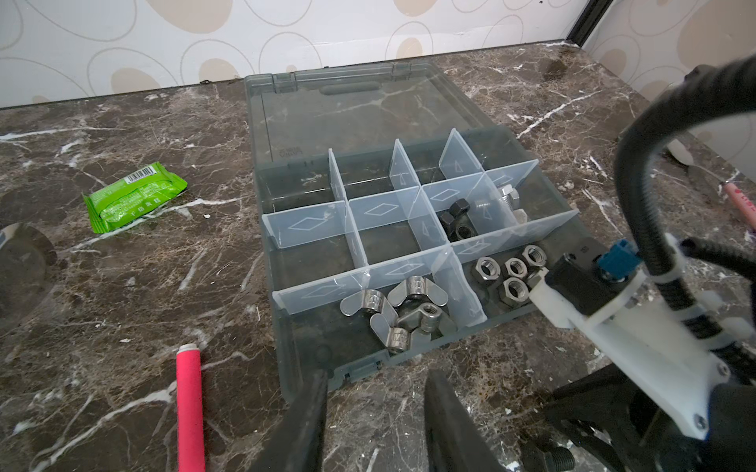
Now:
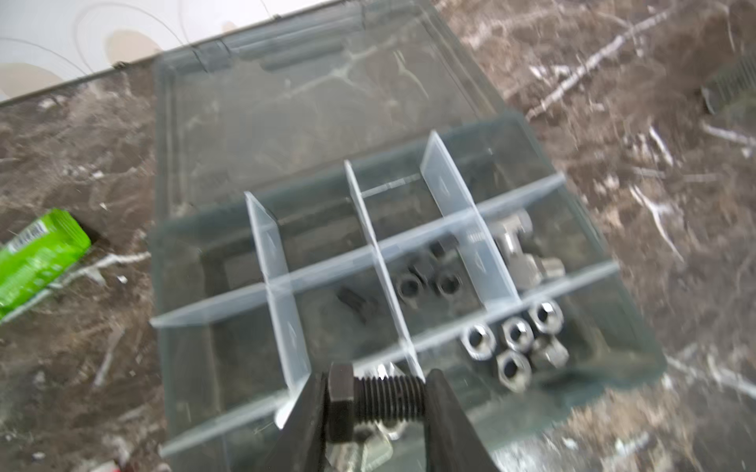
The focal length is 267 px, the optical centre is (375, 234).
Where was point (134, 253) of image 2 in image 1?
[217, 199]
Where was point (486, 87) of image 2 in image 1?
[483, 118]
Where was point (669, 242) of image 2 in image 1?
[612, 224]
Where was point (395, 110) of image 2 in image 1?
[416, 128]
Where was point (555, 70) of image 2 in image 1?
[524, 117]
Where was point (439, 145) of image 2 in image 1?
[457, 136]
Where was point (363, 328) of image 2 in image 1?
hidden
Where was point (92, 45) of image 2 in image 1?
[191, 66]
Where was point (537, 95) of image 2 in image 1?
[514, 130]
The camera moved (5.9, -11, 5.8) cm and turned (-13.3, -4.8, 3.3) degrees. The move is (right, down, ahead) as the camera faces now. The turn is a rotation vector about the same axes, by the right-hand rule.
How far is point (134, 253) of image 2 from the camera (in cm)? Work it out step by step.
Match in image 1: (217, 199)
Lens distortion: small
Corrected for the turn = (217, 199) rotated by (13.3, 4.8, -3.3) degrees = (235, 145)
Shift in y = 145 - 253 = -108 px
Pixels from centre = 145 - 234 = -89 px
Depth = (focal length × move down - pixels from centre × move ahead) / shift = (267 × (-11) - (-89) × 5.8) / (-108) = (-2937 - (-516.2)) / (-108) = -2420.8 / (-108) = 22.4 cm
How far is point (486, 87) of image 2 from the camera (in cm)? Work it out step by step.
Match in image 1: (483, 118)
Lens distortion: small, but non-square pixels can throw off triangulation
Depth by eye ≈ 24.7 cm
